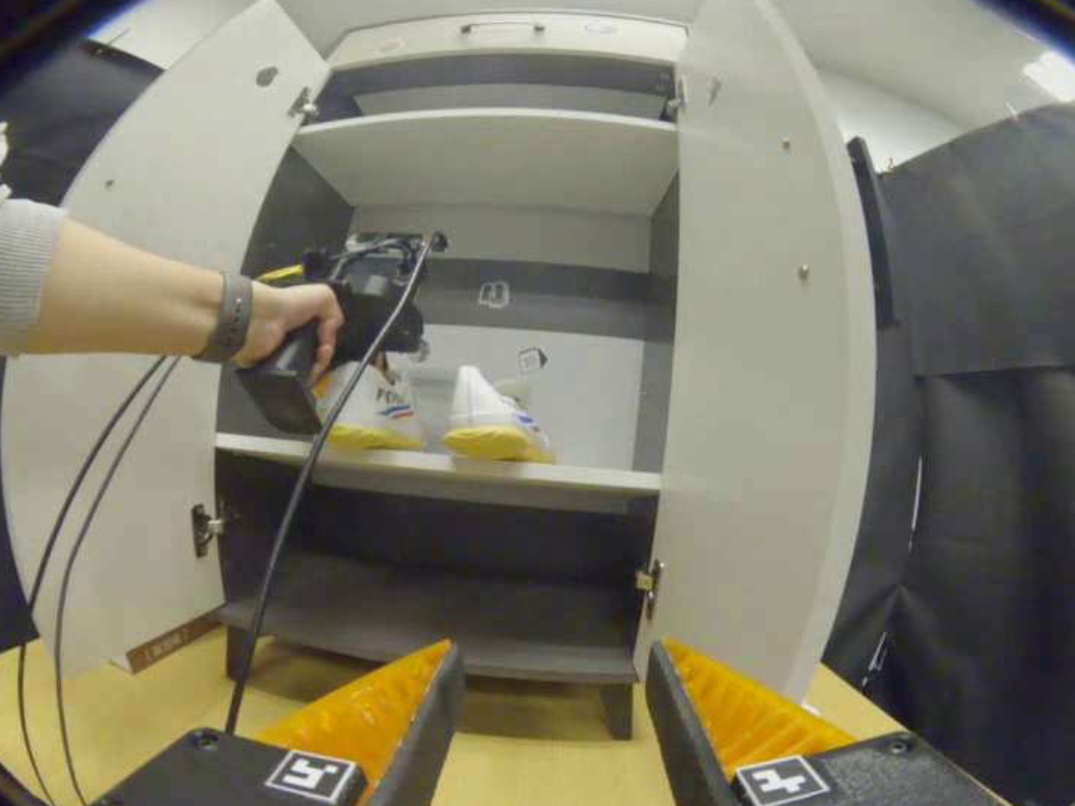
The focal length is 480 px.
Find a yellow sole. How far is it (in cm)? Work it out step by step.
Pixel: (495, 443)
Opposite edges: (443, 440), (535, 445)
Apparent size = √((535 - 443)² + (445 - 440)²) = 92 px
Real size ≈ 8.0 cm
Depth = focal length · real size / apparent size = 480 · 8.0 / 92 = 41.7 cm
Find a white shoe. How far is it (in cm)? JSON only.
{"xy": [376, 426], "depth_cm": 39.9}
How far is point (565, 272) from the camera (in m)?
0.683
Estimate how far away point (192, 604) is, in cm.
36.6
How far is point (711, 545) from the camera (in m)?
0.299
